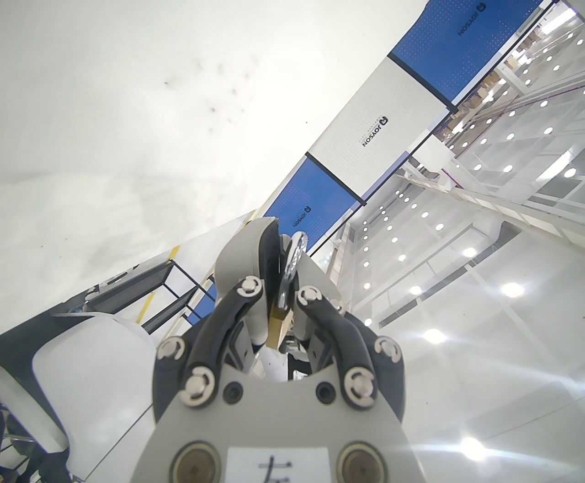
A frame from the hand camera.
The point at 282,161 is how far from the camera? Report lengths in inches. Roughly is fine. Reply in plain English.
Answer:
The range from the camera to the point at 282,161 is 19 inches.
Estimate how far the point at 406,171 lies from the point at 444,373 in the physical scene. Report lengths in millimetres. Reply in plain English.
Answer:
The distance from the point at 444,373 to the point at 406,171 is 8857 millimetres.
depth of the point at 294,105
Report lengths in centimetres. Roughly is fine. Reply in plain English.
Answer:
Along the camera's viewing axis, the point at 294,105 is 30 centimetres out.
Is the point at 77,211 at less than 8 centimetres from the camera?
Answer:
No
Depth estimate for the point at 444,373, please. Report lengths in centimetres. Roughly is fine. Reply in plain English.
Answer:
From where the picture was taken, the point at 444,373 is about 709 centimetres away.
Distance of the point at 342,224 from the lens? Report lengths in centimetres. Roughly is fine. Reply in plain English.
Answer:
The z-distance from the camera to the point at 342,224 is 326 centimetres.
